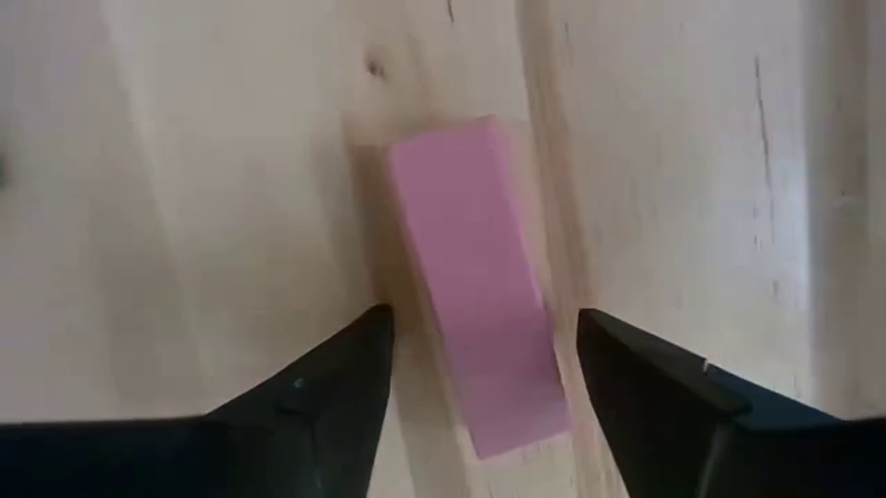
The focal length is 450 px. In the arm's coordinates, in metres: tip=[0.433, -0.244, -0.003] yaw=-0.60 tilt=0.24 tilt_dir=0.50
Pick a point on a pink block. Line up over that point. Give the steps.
Pink block: at (478, 332)
Where the gripper would land: (496, 325)
Offset right in the picture ~ -0.006 m
Offset up in the picture ~ 0.003 m
Picture right, in the arm's axes = (cos(yaw), sin(yaw)) = (cos(-0.60), sin(-0.60)) = (0.825, -0.565)
Picture up, in the arm's axes = (-sin(yaw), cos(yaw)) = (0.565, 0.825)
Move = offset right * picture right + offset up * picture up = -0.006 * (0.825, -0.565) + 0.003 * (0.565, 0.825) = (-0.003, 0.006) m
New position = tip + move = (0.433, -0.244) + (-0.003, 0.006) = (0.430, -0.238) m
Distance to move = sqrt((-0.003)**2 + 0.006**2) = 0.007 m
Lined up before the move (within 0.02 m)? 0.007 < 0.02, so yes
